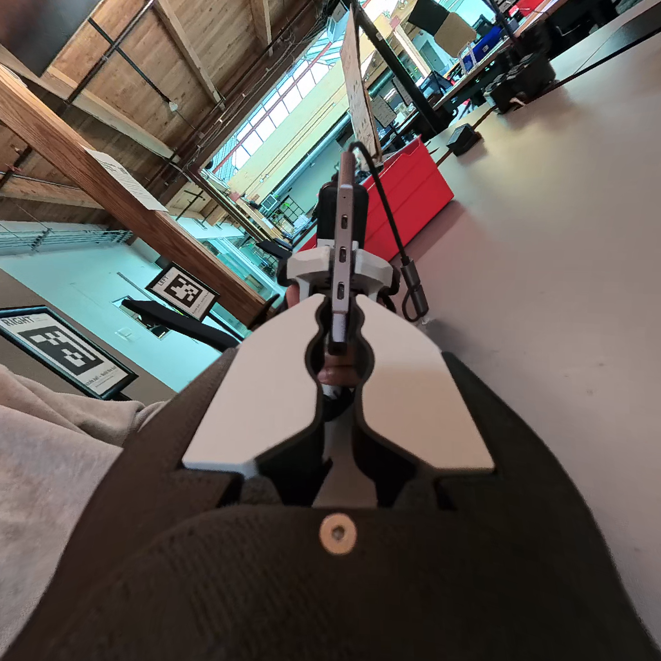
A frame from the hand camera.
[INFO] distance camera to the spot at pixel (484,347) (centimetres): 20.9
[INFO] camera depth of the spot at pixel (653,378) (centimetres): 12.4
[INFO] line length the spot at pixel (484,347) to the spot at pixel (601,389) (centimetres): 7.6
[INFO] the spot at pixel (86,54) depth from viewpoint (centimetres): 310.8
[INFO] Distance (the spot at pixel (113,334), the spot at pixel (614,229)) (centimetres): 475.8
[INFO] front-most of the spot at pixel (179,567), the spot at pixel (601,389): spot at pixel (179,567)
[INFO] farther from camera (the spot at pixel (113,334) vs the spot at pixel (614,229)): spot at pixel (113,334)
